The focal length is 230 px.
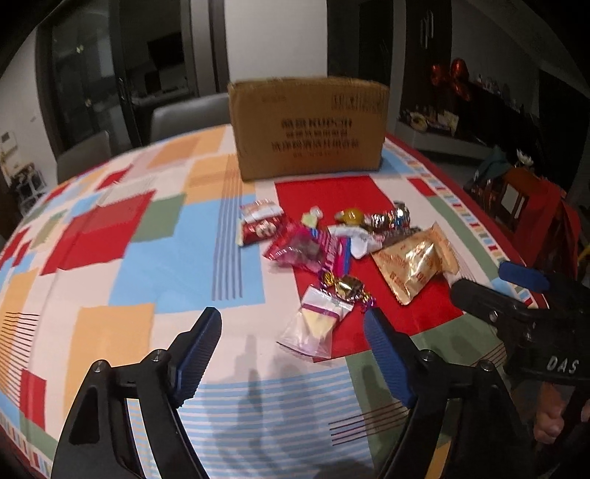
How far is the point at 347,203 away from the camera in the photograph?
0.30 m

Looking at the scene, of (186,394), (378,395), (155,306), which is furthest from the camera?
(155,306)

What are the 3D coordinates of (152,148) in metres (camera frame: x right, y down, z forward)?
(-0.437, -0.320, 0.557)

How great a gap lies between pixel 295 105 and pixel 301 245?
197mm

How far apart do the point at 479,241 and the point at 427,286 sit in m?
0.15

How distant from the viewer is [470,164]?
2197 mm

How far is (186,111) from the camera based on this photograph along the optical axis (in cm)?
61.1

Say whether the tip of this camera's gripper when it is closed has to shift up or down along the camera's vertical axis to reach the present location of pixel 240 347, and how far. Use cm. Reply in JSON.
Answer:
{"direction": "down", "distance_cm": 4.4}

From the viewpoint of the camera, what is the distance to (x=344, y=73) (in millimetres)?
2722

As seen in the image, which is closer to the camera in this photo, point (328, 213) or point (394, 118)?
point (328, 213)

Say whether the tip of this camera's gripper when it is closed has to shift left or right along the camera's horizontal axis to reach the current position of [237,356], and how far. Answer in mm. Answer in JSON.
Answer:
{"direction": "left", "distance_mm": 44}

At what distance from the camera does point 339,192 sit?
31.9cm

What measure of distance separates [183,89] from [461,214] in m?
3.51

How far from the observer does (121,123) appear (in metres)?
1.10

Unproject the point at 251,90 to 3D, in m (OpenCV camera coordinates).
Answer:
(-0.053, -0.207, 0.237)

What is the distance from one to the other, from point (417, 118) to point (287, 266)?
2411mm

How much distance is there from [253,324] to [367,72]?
351.0 centimetres

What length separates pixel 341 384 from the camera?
0.15 meters

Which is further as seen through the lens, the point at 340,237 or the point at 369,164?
the point at 369,164

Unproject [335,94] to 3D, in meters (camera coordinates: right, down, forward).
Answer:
(0.058, -0.214, 0.254)

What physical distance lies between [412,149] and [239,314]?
1.703ft

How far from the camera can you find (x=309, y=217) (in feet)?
0.86

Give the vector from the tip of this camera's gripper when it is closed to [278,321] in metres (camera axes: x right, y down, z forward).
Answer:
(-0.011, 0.025, 0.055)

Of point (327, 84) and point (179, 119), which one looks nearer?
point (327, 84)

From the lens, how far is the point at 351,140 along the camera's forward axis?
1.024ft

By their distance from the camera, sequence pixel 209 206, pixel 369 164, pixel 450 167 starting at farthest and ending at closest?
1. pixel 450 167
2. pixel 369 164
3. pixel 209 206

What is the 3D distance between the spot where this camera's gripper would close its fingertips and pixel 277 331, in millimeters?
59
